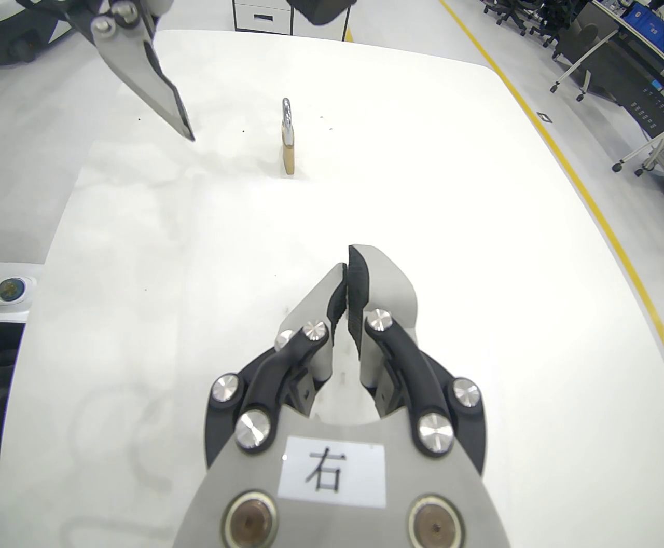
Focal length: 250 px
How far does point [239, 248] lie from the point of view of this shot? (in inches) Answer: about 8.5 inches
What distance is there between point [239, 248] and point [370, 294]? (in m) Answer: about 0.152 metres
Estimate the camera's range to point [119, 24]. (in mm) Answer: about 111 millimetres
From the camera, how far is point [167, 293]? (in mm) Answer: about 191 millimetres
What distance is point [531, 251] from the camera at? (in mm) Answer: about 259 millimetres
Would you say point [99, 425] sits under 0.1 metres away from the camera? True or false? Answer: false
